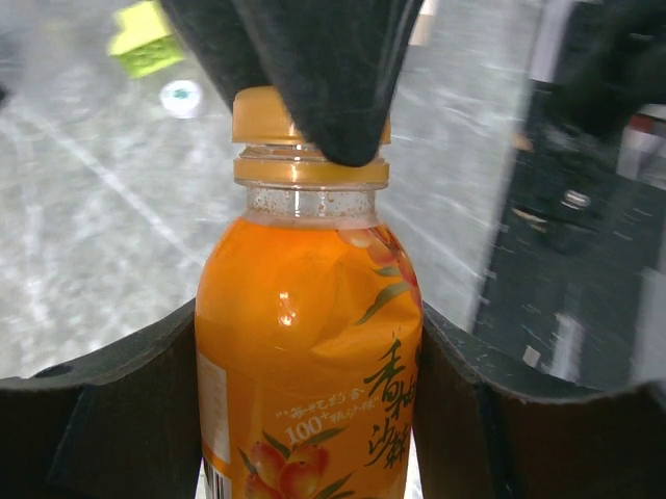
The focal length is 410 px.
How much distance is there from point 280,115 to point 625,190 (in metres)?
0.328

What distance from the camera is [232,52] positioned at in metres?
0.105

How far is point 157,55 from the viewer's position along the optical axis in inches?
13.65

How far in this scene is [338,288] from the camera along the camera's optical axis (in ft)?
0.292

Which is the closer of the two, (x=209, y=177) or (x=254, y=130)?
(x=254, y=130)

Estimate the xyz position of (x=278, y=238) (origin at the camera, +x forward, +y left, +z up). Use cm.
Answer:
(9.3, 1.2, 0.3)

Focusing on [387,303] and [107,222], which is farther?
[107,222]

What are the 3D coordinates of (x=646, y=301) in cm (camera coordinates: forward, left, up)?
(29.4, -23.0, -3.6)

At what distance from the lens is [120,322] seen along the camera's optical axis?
307 mm

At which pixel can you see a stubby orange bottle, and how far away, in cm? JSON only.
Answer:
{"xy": [307, 332], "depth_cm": 8.7}

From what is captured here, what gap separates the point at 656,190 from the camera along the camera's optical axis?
0.313 meters

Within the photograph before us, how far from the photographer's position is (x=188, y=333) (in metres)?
0.104

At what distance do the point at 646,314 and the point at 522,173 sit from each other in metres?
0.136

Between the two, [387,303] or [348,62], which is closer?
[348,62]

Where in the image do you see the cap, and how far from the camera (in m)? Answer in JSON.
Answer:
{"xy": [265, 130], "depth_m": 0.091}

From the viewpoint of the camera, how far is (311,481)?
0.093 meters

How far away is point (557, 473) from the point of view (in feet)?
0.097

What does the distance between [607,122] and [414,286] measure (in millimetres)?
286

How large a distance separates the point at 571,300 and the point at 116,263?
347mm
